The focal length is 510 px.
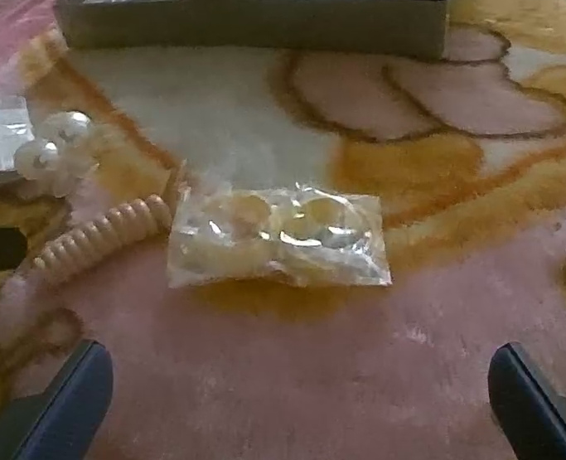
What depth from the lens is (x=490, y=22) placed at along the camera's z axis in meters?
0.311

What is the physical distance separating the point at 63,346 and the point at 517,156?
0.723ft

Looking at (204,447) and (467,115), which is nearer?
(204,447)

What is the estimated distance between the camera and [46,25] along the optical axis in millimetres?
430

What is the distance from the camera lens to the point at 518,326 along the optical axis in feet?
0.546

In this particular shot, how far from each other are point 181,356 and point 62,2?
1.084ft

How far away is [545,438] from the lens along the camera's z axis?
3.27 inches

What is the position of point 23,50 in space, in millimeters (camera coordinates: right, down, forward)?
(-240, -163, 404)

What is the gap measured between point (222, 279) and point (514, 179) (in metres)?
0.138

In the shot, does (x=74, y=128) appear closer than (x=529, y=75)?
Yes

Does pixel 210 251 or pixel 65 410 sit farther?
pixel 210 251

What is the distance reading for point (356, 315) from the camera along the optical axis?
17.9cm

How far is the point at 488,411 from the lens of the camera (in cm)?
14.9

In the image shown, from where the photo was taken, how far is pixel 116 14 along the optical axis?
33.4cm

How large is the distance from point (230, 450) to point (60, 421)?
80mm

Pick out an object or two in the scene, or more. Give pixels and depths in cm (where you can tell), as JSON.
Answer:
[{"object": "peach spiral hair tie", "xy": [97, 239]}, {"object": "shallow brown box", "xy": [256, 29], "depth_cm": 31.2}]

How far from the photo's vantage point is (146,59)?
1.107ft

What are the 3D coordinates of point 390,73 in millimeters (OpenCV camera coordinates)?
(63, -92, 284)
